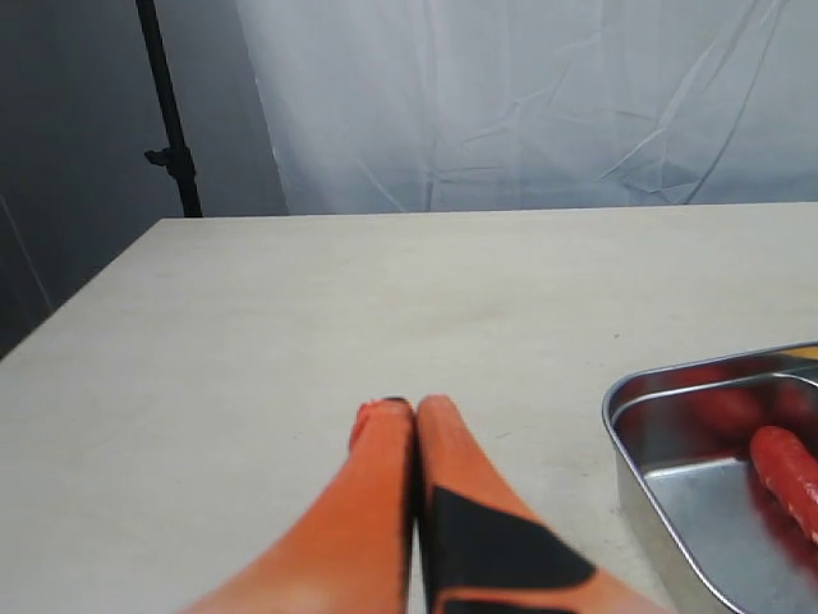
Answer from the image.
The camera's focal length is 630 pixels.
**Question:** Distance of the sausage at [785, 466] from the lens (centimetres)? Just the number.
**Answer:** 32.6

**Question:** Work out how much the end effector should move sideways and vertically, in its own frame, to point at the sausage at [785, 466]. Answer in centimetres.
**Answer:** right 19.2, down 13.3

